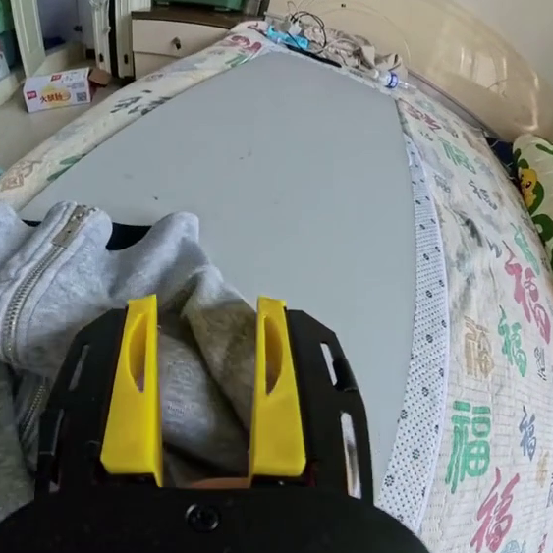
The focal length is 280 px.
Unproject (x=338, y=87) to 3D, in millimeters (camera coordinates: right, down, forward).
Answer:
(205, -536, 714)

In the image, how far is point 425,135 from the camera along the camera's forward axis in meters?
0.768

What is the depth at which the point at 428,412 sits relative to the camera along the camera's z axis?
0.250 metres

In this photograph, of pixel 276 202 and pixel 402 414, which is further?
pixel 276 202

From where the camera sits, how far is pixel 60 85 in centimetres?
98.4

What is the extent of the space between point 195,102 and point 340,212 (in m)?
0.318

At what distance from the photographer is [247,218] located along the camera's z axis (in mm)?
289

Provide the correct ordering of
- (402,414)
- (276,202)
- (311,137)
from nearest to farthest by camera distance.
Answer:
(402,414)
(276,202)
(311,137)

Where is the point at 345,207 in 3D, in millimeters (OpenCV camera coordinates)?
(92, -90, 365)

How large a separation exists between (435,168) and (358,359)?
0.600m

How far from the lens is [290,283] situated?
0.260 metres

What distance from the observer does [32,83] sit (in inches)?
35.24

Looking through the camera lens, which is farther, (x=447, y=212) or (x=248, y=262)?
(x=447, y=212)

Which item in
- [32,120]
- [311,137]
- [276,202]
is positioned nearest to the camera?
[276,202]

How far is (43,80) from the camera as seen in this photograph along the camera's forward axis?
915mm

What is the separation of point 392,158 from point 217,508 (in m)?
0.604

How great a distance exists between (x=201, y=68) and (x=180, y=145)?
41.3 cm

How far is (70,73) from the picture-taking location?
3.212 feet

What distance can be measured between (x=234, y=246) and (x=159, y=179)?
0.121 metres

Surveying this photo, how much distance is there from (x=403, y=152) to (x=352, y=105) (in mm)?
193

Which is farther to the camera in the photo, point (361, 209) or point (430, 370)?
point (361, 209)

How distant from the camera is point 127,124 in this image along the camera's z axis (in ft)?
1.186

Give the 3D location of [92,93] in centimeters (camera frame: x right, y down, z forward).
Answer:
(-94.0, -107.3, 114.7)
